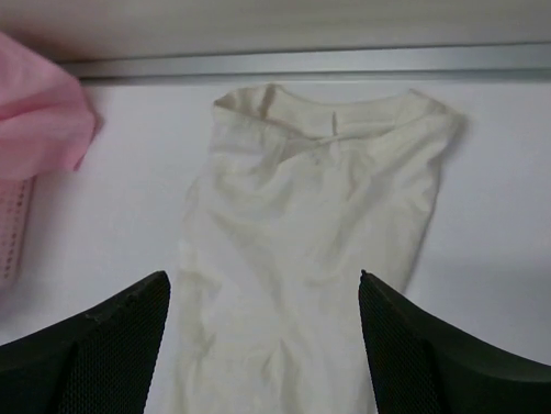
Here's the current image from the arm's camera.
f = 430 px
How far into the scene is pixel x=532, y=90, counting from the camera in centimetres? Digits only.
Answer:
33.6
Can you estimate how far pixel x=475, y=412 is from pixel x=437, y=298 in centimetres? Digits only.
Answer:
30.5
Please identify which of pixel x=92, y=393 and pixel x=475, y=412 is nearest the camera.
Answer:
pixel x=475, y=412
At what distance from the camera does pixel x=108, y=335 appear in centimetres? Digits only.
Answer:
9.6
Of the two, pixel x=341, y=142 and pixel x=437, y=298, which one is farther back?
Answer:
pixel x=341, y=142
